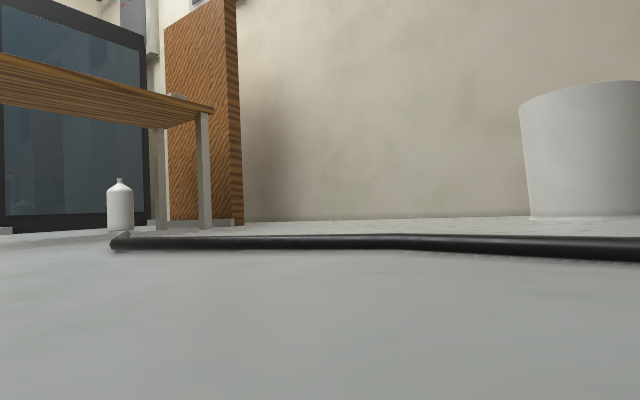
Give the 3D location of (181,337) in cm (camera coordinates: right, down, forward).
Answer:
(-8.7, 8.7, 21.5)

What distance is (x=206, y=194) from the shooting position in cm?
187.3

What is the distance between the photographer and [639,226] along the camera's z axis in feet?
2.743

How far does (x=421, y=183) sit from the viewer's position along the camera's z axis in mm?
2044

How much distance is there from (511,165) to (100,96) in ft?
6.666

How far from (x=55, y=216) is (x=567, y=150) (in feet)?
11.912

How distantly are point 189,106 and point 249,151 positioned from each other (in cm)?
112.5

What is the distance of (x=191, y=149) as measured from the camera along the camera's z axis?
2382 mm

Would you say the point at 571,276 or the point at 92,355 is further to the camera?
the point at 571,276

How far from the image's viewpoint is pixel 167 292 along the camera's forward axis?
0.347 m

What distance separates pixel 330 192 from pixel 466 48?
120.3 cm

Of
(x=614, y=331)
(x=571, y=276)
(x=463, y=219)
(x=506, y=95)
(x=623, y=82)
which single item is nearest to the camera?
(x=614, y=331)

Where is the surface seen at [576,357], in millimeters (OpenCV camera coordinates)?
(123, 75, 163)

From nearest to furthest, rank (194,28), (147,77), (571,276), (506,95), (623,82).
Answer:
(571,276) < (623,82) < (506,95) < (194,28) < (147,77)

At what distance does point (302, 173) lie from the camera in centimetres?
257.3

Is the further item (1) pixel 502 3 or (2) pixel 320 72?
(2) pixel 320 72

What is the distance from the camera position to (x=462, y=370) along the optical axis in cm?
15.6

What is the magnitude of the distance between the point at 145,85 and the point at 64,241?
9.334 ft

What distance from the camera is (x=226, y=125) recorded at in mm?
2164

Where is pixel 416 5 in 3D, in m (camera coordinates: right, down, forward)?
(0.582, -1.173, 2.059)

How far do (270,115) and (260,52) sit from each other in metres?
0.549

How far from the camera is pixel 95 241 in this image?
4.127 feet

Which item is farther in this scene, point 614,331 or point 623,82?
point 623,82
